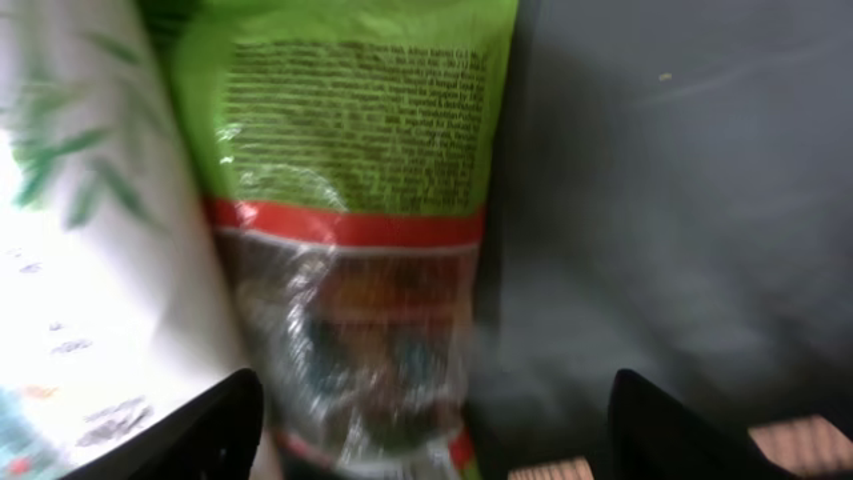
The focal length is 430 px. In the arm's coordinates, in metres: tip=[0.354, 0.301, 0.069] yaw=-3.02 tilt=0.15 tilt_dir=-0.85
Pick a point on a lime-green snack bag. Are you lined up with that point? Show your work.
Lime-green snack bag: at (339, 92)
Where the gripper would land: (430, 342)
Offset right in the picture ≈ -0.022 m
Offset up in the picture ≈ 0.063 m
Picture right, in the arm's axes = (cos(yaw), sin(yaw)) = (cos(-3.02), sin(-3.02)) = (-0.993, -0.121)
Picture up, in the arm's axes = (-sin(yaw), cos(yaw)) = (0.121, -0.993)
Move = offset right × picture right + offset up × picture up = -0.022 × (-0.993, -0.121) + 0.063 × (0.121, -0.993) = (0.029, -0.060) m
Target = tip + move = (0.354, 0.301) + (0.029, -0.060) = (0.383, 0.241) m
Length of the move = √(0.029² + (-0.060)²) = 0.067 m
Lined up (within 0.02 m)? 0.067 ≥ 0.02, so no
